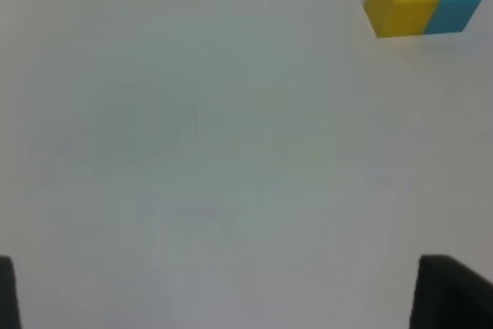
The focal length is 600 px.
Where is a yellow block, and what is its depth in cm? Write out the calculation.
Position in the image: (402, 1)
Opposite edges: (364, 4), (437, 2)
Size in the image = sqrt((437 - 364)^2 + (4 - 2)^2) = 73 px
Actual size: about 5.9 cm
Depth = focal length * actual size / size in the image = 600 * 5.9 / 73 = 48.5 cm
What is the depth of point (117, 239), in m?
0.378
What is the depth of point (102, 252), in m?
0.373
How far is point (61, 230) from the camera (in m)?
0.379
